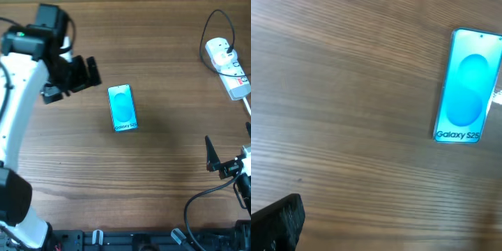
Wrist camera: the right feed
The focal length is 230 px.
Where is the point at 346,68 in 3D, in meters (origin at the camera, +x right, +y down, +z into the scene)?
(-0.032, -0.064, 0.259)

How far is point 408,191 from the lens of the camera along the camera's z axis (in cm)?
33.2

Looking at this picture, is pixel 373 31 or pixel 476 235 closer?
pixel 373 31

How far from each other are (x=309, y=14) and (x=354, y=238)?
311 millimetres

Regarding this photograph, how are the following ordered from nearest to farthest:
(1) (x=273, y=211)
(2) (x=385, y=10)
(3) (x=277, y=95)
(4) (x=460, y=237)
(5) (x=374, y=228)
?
1. (1) (x=273, y=211)
2. (2) (x=385, y=10)
3. (3) (x=277, y=95)
4. (5) (x=374, y=228)
5. (4) (x=460, y=237)

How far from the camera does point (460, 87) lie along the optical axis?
10.57 inches

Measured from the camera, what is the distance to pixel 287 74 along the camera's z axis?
0.845 feet

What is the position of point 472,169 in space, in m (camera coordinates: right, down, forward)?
(0.149, 0.069, 0.330)

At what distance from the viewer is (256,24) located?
238 mm

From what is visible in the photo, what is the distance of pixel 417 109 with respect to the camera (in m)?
0.284

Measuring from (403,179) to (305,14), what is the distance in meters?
0.233

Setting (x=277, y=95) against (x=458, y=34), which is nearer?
(x=458, y=34)

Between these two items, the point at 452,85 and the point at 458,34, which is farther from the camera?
the point at 452,85

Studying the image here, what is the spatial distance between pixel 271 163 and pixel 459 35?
269 millimetres

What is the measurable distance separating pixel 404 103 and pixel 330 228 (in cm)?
21.5

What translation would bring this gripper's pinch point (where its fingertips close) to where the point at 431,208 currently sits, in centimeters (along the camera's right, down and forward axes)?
(7.3, 9.9, 25.7)

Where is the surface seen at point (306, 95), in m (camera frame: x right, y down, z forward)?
(-0.076, -0.034, 0.268)

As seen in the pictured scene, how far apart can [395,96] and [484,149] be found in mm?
160

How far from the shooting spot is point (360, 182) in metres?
0.319

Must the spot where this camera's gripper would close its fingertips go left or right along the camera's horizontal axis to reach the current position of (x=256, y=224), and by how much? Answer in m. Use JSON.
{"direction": "left", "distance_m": 0.051}

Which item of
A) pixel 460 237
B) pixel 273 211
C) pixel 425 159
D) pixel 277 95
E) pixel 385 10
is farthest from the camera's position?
pixel 460 237

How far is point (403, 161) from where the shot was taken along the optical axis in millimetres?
312

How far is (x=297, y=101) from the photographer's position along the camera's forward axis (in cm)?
27.0

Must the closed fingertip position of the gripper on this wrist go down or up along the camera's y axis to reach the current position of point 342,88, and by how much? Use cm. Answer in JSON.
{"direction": "up", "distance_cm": 7.6}

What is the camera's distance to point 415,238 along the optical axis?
1.223ft

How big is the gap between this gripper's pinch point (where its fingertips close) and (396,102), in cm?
19.5

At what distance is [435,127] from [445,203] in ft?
0.461
